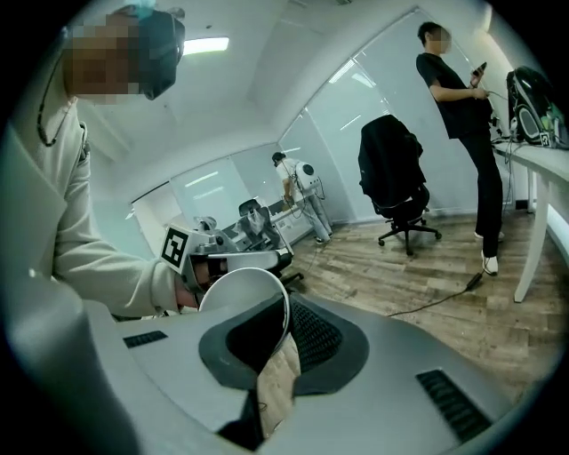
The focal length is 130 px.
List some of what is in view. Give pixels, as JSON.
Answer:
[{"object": "cup", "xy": [242, 294]}]

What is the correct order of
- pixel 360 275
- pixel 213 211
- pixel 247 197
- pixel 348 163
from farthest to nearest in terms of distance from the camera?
1. pixel 247 197
2. pixel 213 211
3. pixel 348 163
4. pixel 360 275

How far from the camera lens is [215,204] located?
2248mm

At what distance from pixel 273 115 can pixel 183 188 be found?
2.366 metres

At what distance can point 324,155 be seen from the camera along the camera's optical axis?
213.1cm

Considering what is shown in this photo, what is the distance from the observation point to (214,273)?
0.172 m

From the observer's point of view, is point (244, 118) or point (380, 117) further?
point (244, 118)

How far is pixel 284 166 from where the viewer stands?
1.917 meters

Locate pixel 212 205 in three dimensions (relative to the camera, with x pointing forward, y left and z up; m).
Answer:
(2.224, 1.341, 0.398)

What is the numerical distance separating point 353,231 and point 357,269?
0.990 m

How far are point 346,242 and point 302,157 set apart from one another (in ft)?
6.087

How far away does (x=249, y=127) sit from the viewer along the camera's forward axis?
248.6 cm

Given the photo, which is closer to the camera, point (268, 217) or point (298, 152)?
point (268, 217)

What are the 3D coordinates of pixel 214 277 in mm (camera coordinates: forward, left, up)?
(171, 103, -72)

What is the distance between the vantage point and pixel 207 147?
83.91 inches

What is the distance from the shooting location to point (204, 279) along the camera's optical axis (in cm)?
16.6

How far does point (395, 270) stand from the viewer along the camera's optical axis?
0.939 m

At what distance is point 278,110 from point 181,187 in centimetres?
240.0
